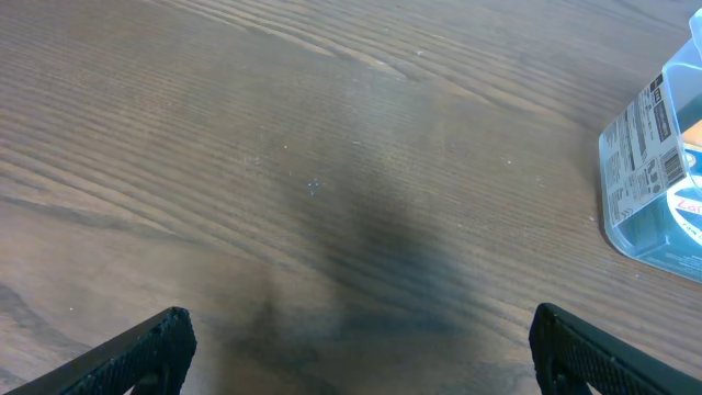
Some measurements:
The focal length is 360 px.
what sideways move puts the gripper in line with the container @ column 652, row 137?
177 mm to the right

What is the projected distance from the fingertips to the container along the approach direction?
About 132 mm

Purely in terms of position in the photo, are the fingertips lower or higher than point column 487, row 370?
Higher

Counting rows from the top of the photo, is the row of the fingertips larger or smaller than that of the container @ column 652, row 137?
Larger

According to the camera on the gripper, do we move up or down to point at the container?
Up

